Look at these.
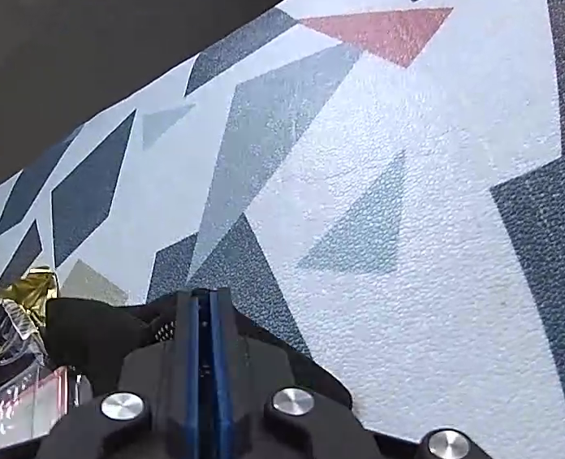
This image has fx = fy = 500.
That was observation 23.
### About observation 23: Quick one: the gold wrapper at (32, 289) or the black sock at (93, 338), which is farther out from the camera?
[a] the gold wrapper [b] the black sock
a

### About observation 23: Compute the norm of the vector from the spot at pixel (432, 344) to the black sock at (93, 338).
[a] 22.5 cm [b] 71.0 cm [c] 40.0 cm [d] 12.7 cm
d

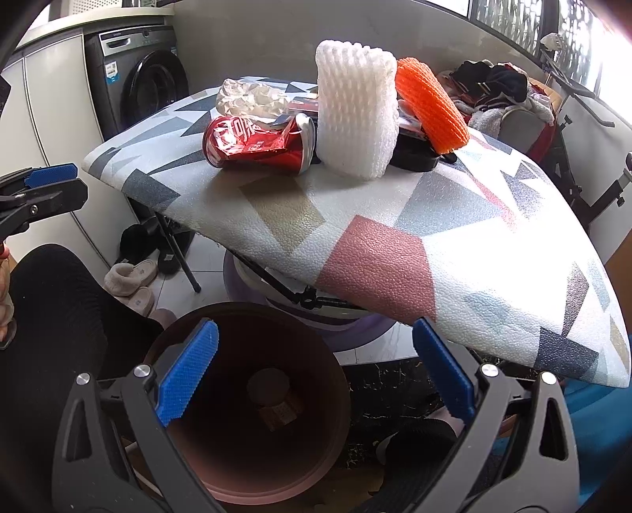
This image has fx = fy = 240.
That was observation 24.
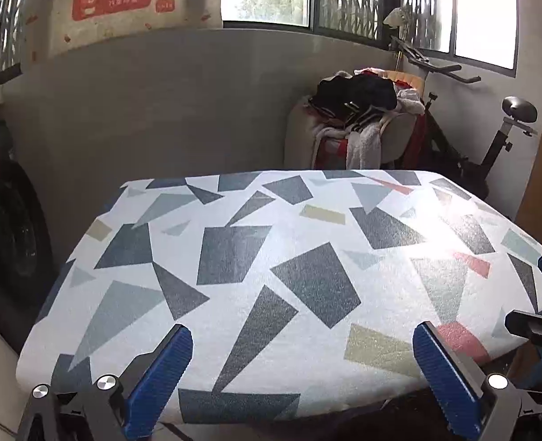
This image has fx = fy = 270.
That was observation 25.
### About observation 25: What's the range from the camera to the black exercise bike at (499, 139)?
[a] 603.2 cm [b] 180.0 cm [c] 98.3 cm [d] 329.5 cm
c

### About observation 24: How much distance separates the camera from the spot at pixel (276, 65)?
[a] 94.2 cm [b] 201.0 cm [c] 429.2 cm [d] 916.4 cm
a

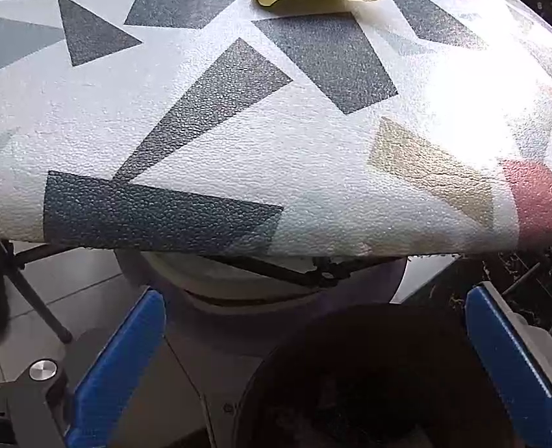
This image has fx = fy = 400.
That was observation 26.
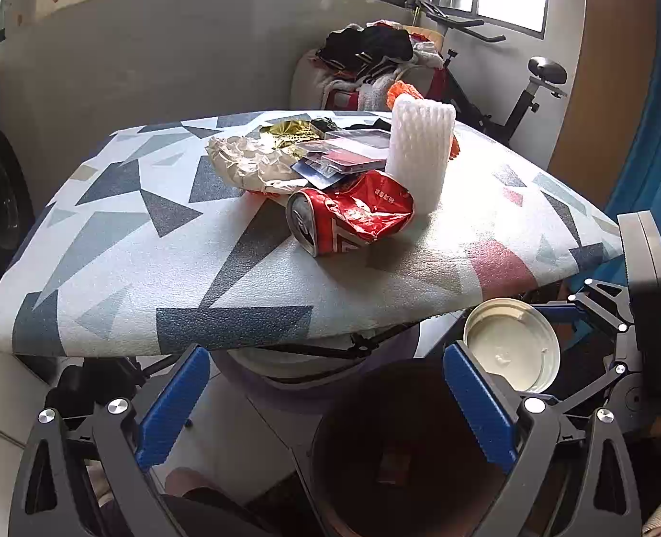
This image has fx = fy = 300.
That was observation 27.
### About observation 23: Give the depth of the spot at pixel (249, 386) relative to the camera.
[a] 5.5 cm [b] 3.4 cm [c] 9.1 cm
c

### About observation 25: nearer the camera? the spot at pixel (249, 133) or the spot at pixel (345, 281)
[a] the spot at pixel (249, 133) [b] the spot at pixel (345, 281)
b

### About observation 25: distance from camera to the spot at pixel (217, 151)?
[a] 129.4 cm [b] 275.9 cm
a

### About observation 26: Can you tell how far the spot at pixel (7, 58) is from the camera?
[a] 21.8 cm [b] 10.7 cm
a

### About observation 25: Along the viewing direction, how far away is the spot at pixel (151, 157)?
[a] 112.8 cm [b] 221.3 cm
a

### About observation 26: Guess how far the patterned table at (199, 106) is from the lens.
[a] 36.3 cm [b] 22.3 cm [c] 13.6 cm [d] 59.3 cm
b

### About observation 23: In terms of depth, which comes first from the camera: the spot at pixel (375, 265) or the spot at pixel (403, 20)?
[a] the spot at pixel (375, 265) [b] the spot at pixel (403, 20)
a

